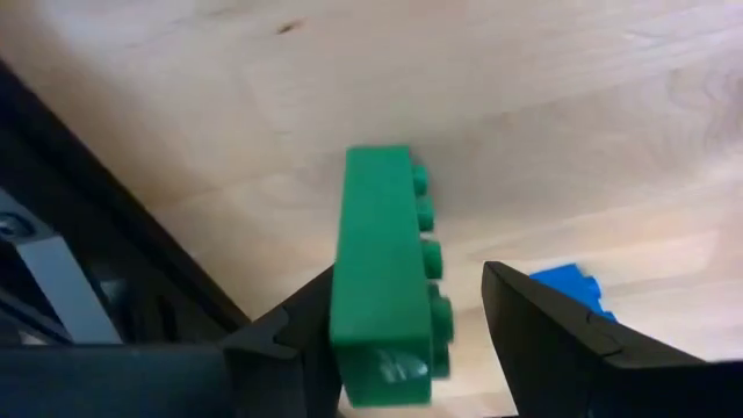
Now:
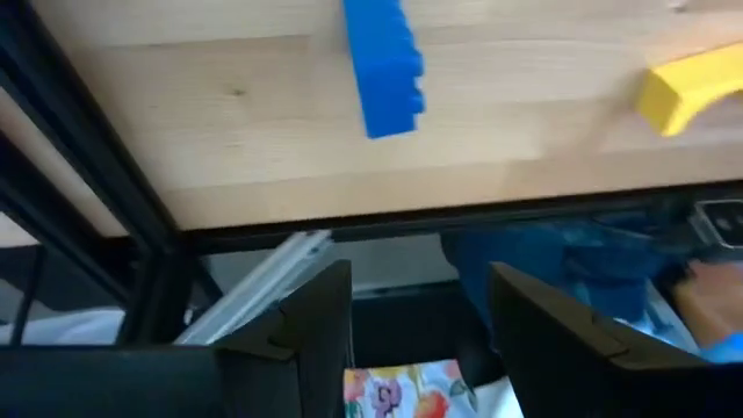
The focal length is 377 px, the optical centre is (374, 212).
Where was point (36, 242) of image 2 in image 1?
out of view
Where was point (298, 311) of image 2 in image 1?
on the gripper
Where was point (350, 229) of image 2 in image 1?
out of view
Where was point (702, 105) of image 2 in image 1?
out of view
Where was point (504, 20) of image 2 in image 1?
[724, 256]
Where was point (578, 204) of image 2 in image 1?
out of view
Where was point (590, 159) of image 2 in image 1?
out of view
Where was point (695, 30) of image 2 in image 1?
out of view
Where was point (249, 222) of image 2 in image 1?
out of view
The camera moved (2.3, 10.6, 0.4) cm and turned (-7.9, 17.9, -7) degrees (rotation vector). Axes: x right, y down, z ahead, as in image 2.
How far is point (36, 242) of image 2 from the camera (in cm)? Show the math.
Same point in image 1: out of view, so can't triangulate
Depth ≈ 26.7 cm
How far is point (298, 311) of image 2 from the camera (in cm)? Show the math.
Same point in image 1: it moves with the camera, so can't triangulate
Depth ≈ 7.2 cm
